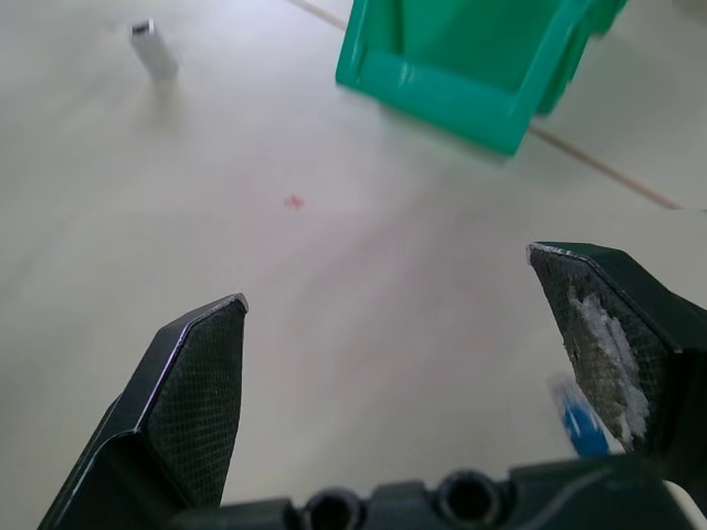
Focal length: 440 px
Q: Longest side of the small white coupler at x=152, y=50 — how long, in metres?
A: The longest measurement of the small white coupler at x=152, y=50 is around 0.047 m.
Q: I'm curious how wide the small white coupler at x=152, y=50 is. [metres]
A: Edge to edge, the small white coupler at x=152, y=50 spans 0.021 m.
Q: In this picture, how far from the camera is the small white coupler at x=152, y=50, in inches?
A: The range from the camera to the small white coupler at x=152, y=50 is 12.1 in.
